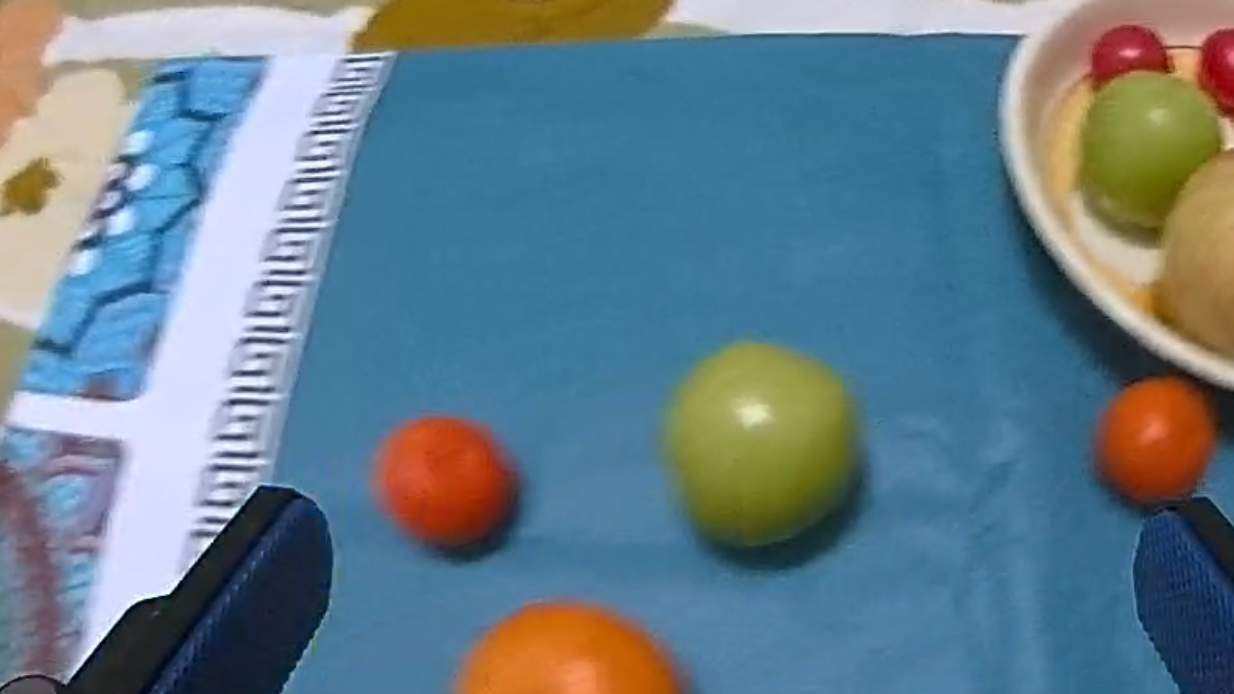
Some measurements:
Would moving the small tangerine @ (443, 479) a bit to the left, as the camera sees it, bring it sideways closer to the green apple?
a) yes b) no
b
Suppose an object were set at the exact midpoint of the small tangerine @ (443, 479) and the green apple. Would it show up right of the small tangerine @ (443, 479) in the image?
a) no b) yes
b
